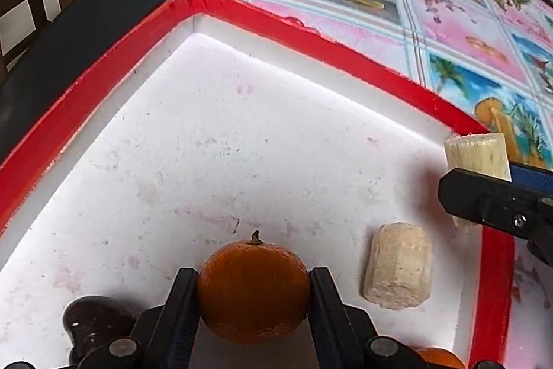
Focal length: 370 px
To tow the pale cut sugarcane chunk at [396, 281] toward the nearer side edge of the picture, do you pull it right?
A) no B) yes
B)
Picture this frame reflected across its horizontal center line. On which side of the brownish round fruit at [252, 286], left or right, does the pale cut sugarcane chunk land?
A) left B) right
B)
